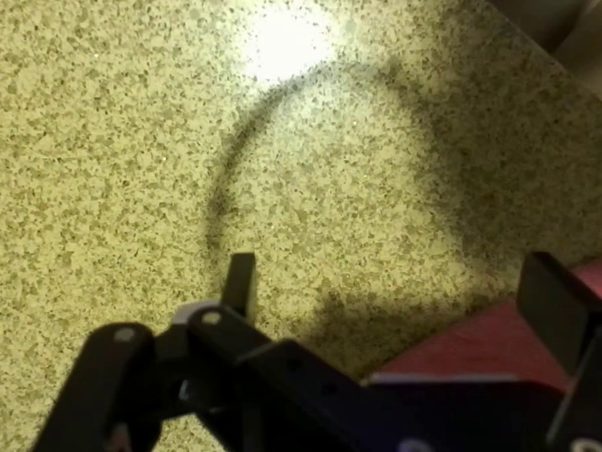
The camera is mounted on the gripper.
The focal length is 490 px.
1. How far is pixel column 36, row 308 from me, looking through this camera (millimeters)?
383mm
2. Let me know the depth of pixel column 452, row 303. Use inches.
14in
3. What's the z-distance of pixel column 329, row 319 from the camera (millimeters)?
368mm
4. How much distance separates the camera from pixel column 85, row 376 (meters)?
0.09m
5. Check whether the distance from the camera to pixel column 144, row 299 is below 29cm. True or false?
false
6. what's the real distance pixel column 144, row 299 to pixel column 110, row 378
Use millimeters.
296mm
